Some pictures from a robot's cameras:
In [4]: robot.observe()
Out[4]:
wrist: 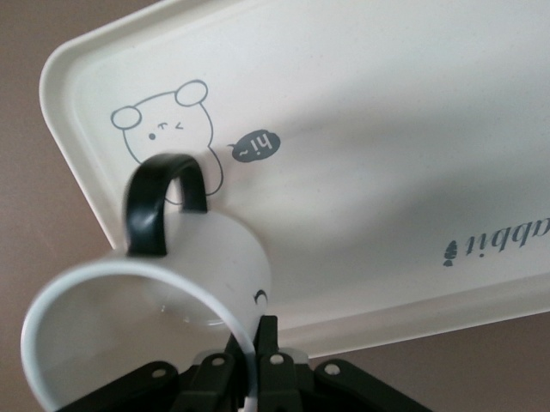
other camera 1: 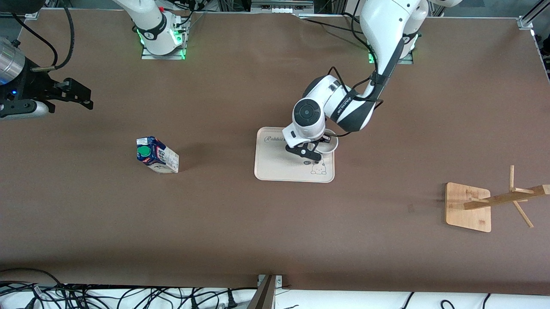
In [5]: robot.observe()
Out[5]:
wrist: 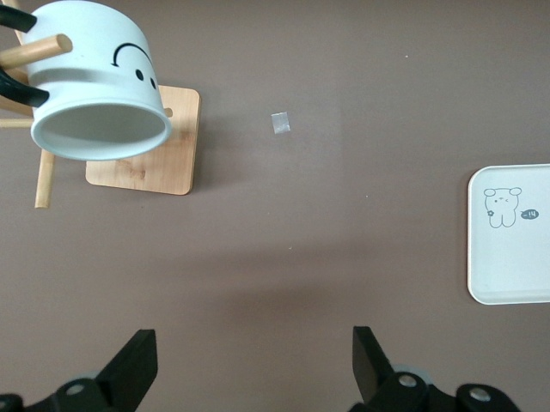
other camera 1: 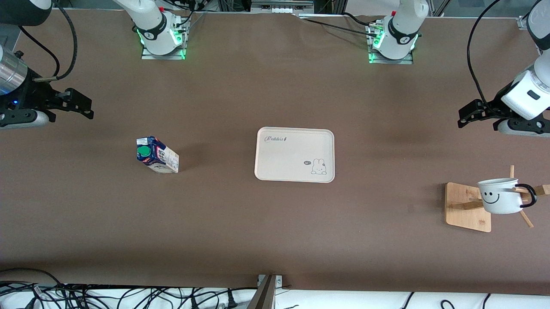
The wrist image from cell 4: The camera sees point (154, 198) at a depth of 123 millimetres.
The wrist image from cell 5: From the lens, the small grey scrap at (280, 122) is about 507 millimetres away.
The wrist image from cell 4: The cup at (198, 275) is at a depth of 125 millimetres.
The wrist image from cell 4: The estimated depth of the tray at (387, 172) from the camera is 185 millimetres.
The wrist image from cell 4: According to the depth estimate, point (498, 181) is 181 millimetres from the camera.
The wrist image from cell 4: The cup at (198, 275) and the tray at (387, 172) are 117 millimetres apart.
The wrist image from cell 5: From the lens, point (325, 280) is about 525 millimetres away.
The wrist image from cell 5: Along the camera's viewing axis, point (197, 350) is 530 millimetres out.
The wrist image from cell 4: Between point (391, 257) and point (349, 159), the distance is 67 millimetres.
